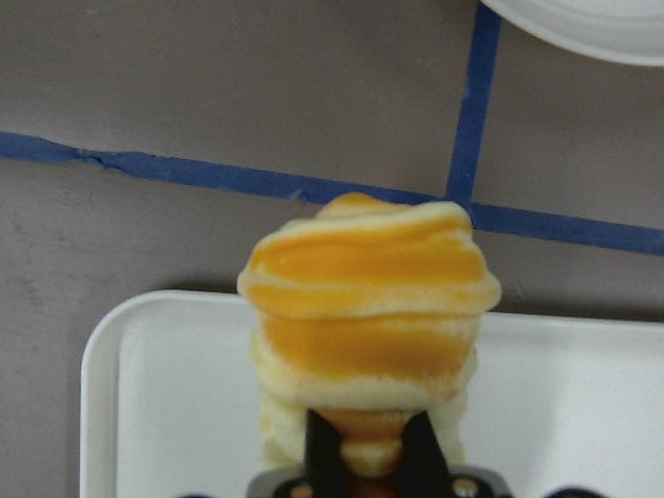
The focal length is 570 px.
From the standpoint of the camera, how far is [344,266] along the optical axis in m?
0.144

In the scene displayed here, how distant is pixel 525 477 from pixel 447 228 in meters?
0.141

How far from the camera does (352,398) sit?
0.459 feet

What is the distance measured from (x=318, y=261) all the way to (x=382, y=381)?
0.110ft

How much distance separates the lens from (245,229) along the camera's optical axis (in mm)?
227

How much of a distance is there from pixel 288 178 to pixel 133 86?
69 millimetres

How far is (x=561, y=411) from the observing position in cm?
23.3

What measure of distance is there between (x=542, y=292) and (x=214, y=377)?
135 millimetres

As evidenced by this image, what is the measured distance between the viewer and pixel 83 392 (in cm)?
22.5

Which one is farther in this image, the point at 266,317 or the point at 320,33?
the point at 320,33

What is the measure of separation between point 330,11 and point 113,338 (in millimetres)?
153

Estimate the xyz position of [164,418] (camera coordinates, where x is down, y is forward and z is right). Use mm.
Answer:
(69, 234, -68)

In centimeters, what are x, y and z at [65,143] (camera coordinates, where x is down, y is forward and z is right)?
(-4.1, 22.3, -10.4)

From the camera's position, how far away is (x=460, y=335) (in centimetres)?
14.6

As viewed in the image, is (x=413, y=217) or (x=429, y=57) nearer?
(x=413, y=217)

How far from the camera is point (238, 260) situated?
0.228 m

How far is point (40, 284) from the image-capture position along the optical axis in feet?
0.756

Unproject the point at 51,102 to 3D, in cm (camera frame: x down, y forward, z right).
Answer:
(-5.7, 22.1, -10.9)

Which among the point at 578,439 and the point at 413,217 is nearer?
the point at 413,217

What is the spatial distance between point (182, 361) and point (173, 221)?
57 millimetres

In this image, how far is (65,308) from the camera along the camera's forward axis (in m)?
0.232
